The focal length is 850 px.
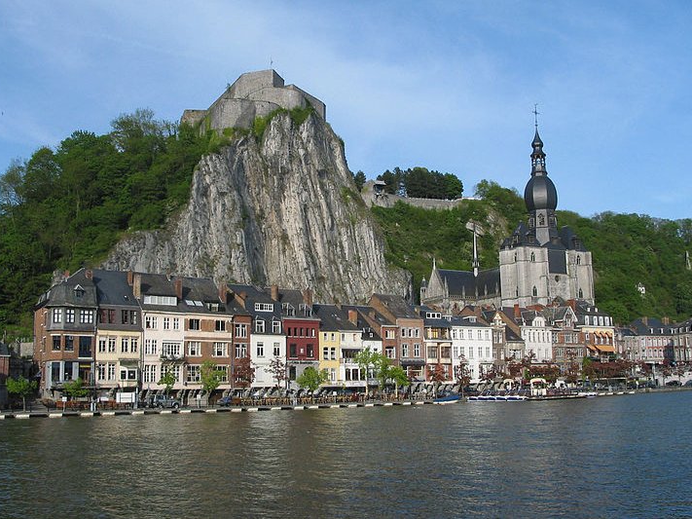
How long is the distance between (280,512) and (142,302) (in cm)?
4732

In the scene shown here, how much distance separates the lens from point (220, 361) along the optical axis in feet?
235

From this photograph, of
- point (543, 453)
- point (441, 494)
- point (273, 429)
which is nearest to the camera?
point (441, 494)

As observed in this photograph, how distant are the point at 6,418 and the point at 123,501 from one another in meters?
31.5

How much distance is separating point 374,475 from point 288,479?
10.2 feet

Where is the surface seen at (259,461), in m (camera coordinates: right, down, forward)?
(-3.38, 7.86, 33.20)

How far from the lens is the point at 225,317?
7217cm

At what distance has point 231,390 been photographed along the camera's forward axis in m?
71.5

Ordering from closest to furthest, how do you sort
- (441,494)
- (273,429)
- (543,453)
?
(441,494), (543,453), (273,429)

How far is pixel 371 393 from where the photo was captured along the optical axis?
78678 millimetres

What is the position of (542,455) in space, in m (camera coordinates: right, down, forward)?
(8.22, 8.18, 35.56)

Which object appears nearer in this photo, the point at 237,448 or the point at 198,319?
the point at 237,448

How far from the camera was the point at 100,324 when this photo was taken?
217 ft

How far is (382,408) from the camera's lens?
67488 millimetres

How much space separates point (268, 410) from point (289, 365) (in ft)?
41.3

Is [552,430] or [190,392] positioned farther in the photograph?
[190,392]

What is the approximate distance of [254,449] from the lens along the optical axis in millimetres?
36734

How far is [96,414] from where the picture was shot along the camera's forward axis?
56.9 meters

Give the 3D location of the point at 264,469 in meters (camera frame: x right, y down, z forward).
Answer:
(-2.99, 7.69, 31.14)

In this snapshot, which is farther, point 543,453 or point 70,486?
point 543,453

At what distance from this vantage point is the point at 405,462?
110ft

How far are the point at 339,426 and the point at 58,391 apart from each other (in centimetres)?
2597

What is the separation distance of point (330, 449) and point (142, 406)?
29.1 meters
